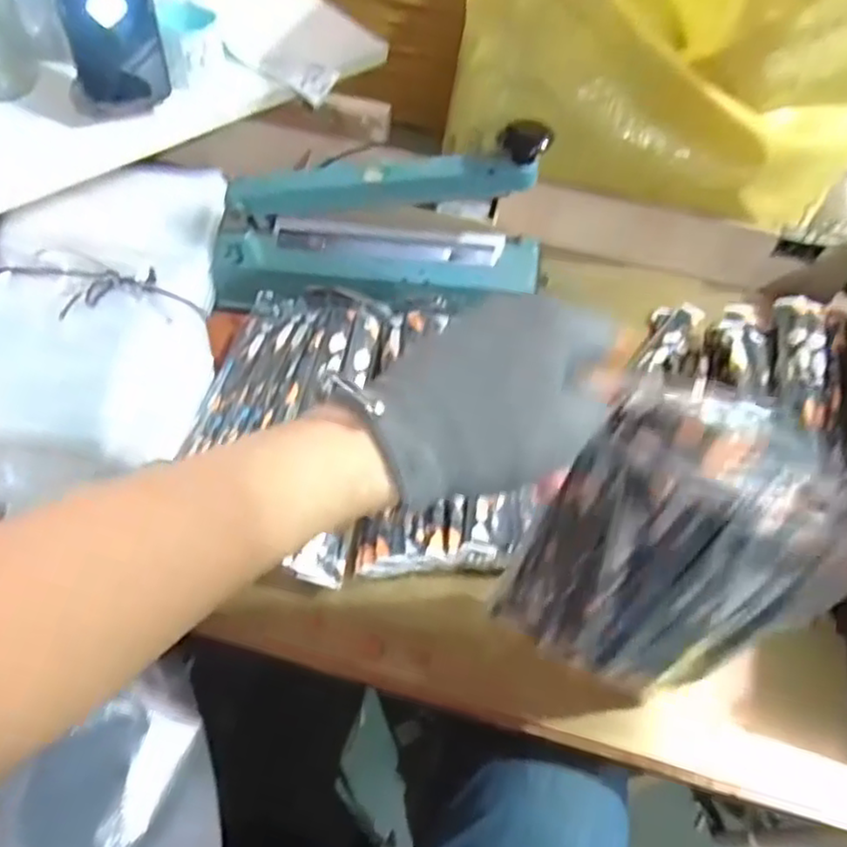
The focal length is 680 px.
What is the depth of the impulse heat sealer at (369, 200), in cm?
62.0
